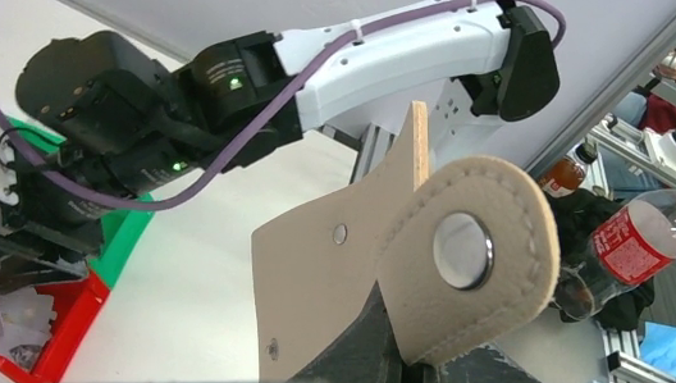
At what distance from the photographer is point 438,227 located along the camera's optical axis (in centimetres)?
8.3

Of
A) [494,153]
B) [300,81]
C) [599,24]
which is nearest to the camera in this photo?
[300,81]

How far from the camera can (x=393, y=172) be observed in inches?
6.00

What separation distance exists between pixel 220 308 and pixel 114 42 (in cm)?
37.9

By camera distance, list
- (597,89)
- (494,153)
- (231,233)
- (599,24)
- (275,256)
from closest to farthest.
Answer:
(275,256) < (231,233) < (599,24) < (597,89) < (494,153)

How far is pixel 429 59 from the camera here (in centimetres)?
42.3

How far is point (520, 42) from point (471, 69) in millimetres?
44

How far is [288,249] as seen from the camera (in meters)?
0.216

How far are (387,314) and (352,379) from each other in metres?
0.027

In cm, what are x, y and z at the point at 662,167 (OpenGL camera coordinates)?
(86.0, 6.6, -135.9)

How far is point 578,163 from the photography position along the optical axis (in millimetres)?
962

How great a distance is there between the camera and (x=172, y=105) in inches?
14.74

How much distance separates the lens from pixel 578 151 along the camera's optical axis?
954 mm

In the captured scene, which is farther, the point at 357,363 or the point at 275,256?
the point at 275,256

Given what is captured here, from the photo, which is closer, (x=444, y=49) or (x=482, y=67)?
(x=444, y=49)

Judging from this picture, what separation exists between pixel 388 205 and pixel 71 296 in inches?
20.20

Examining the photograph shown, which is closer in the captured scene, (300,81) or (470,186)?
(470,186)

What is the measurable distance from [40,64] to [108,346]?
0.325 m

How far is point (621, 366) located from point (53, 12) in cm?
101.3

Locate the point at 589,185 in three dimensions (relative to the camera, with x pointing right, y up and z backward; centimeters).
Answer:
(57.0, 1.5, -118.8)

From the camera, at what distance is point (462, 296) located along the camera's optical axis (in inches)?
3.07

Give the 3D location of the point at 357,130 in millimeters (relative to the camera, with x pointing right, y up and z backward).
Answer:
(39, 110, -1003)

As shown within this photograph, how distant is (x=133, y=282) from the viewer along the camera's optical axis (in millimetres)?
640
